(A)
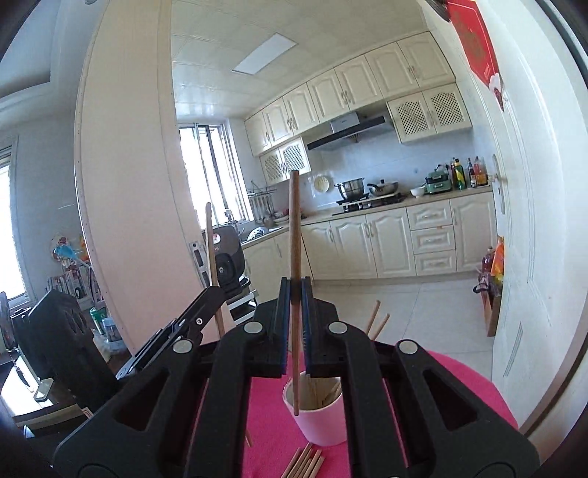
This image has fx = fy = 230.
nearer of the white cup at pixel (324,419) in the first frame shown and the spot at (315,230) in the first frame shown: The white cup at pixel (324,419) in the first frame shown.
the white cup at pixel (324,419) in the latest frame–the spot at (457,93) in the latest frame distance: 2.40 m.
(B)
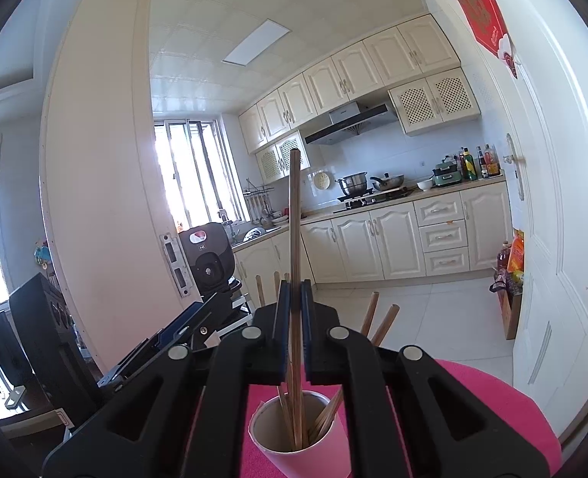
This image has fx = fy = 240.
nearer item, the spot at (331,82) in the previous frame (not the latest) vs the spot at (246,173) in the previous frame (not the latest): The spot at (331,82) in the previous frame (not the latest).
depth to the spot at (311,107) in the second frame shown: 2.20 m.
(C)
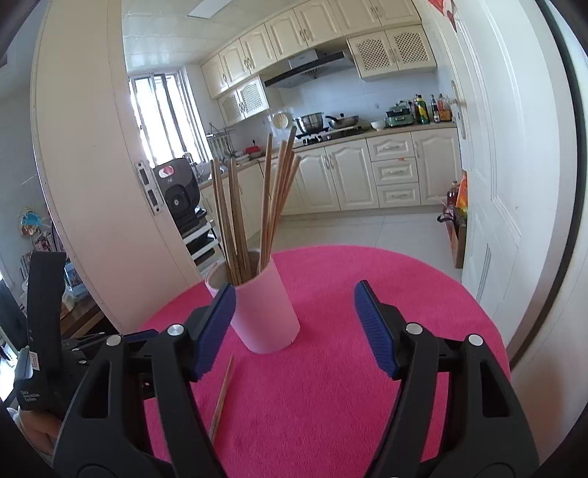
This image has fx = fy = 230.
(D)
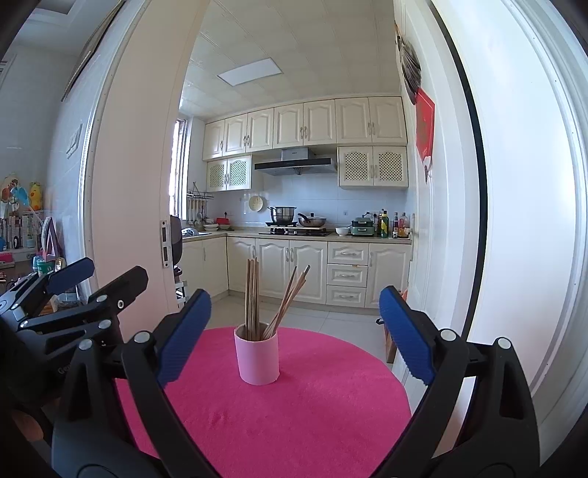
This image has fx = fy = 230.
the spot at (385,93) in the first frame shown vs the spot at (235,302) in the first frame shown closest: The spot at (235,302) in the first frame shown.
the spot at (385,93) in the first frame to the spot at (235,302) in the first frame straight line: 2.14 m.
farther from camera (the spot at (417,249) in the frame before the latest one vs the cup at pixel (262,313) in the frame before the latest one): The spot at (417,249) in the frame before the latest one.
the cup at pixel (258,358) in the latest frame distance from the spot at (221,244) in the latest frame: 2.39 m.
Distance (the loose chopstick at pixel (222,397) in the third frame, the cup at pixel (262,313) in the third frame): 0.12 m.
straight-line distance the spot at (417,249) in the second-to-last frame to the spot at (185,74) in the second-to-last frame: 3.22 m.
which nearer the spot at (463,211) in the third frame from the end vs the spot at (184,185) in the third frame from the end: The spot at (463,211) in the third frame from the end.
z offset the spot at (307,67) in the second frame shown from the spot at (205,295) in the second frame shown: 1.13 m.
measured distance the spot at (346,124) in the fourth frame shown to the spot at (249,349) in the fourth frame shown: 2.42 m.
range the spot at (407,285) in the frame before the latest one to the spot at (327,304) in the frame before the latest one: 0.12 m.
